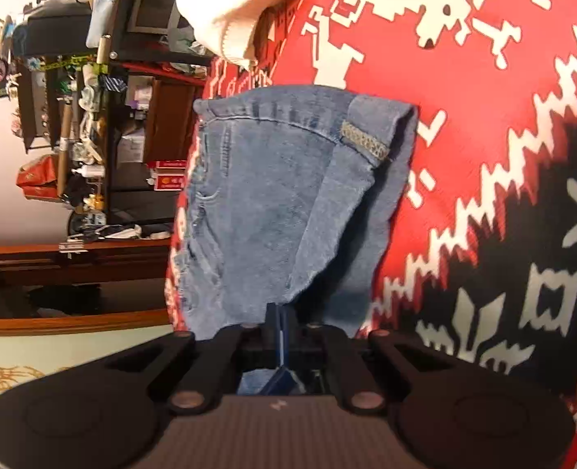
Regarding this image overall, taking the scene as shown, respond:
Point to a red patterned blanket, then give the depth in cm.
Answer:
(494, 132), 9.5 cm

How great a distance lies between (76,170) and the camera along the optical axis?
143.6 cm

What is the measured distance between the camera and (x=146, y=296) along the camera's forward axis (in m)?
2.890

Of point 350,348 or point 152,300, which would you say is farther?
point 152,300

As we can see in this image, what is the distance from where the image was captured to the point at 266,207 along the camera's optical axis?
236 millimetres

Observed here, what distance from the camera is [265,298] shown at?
0.806ft

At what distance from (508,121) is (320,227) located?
4.39 inches

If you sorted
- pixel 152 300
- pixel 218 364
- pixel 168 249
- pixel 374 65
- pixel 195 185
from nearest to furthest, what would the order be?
1. pixel 218 364
2. pixel 374 65
3. pixel 195 185
4. pixel 168 249
5. pixel 152 300

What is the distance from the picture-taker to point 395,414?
50 millimetres

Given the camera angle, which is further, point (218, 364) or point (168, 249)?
point (168, 249)

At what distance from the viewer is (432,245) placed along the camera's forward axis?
0.127m

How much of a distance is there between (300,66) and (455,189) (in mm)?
153

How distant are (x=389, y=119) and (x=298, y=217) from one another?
0.310ft

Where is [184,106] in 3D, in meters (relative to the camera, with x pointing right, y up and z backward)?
(-0.515, 0.641, -1.376)

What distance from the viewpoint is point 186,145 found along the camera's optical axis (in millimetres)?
1573

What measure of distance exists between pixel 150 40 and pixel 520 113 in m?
1.631

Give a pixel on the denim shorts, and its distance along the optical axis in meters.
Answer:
(284,206), 0.215 meters

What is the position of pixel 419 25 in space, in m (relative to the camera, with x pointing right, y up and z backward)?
(0.066, 0.102, -0.114)

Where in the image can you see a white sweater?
(222, 9)

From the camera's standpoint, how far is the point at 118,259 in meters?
2.202
